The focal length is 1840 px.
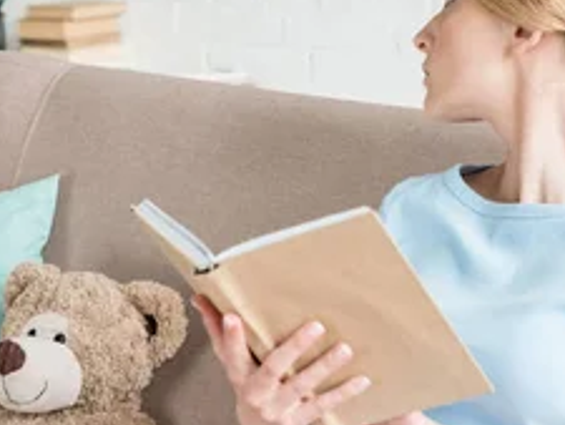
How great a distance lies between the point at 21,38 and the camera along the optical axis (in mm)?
3722

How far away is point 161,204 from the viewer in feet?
6.78

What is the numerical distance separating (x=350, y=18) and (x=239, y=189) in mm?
1680

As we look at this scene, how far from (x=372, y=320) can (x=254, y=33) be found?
7.86 feet

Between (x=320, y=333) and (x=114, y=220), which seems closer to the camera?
(x=320, y=333)

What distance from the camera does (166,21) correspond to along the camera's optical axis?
3857 mm

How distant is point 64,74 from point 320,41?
4.72ft

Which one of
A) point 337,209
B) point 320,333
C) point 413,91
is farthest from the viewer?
point 413,91

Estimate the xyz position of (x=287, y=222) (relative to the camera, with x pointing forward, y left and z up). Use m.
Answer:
(1.94, -0.01, -0.01)

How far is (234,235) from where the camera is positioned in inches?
78.1

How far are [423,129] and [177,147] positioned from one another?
1.06 feet

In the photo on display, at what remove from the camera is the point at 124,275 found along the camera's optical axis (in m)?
2.07

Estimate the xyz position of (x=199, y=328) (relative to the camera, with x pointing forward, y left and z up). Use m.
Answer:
(2.01, 0.09, -0.13)

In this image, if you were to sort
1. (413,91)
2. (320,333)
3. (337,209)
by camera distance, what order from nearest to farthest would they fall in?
1. (320,333)
2. (337,209)
3. (413,91)

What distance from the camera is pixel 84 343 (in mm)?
1910

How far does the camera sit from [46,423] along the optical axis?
1.93 meters

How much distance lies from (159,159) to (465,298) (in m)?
0.61

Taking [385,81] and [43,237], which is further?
[385,81]

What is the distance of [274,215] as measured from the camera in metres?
1.96

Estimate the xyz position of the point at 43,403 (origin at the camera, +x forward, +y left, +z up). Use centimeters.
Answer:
(191, 25, -20)

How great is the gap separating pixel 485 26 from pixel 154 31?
2324 millimetres

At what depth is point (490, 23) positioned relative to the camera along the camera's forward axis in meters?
1.60

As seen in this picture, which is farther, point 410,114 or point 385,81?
point 385,81
